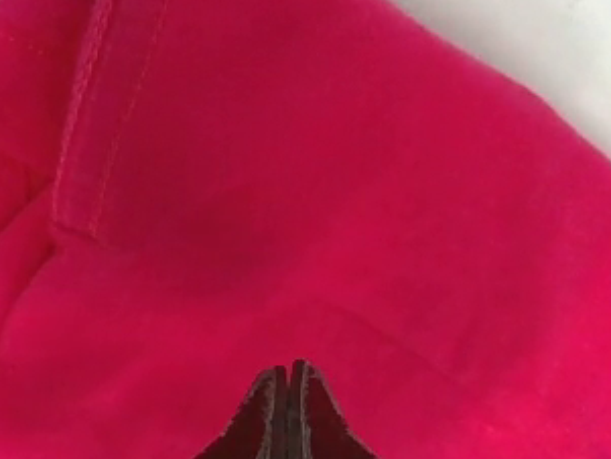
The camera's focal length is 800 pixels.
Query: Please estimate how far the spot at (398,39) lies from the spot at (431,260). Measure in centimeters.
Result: ~5.0 centimeters
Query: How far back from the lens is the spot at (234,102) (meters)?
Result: ~0.151 meters
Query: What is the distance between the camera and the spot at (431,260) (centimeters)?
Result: ~18.0 centimeters
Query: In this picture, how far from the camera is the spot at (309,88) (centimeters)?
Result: ~15.6 centimeters
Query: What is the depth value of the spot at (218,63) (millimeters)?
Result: ~147 millimeters
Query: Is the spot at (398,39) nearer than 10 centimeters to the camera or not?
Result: No
